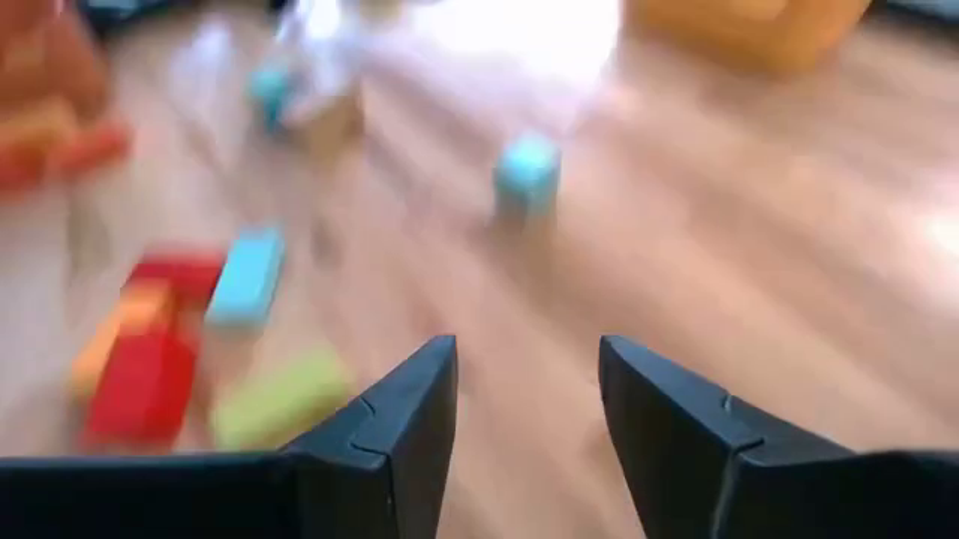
<question>If the orange block near 144,309 were dragged vertically to the bottom of the photo, would the bottom-right quarter contain it?</question>
<answer>no</answer>
<question>Which side of the green block near 274,409 would you tap to send it away from the middle of the picture, left or right?</question>
<answer>right</answer>
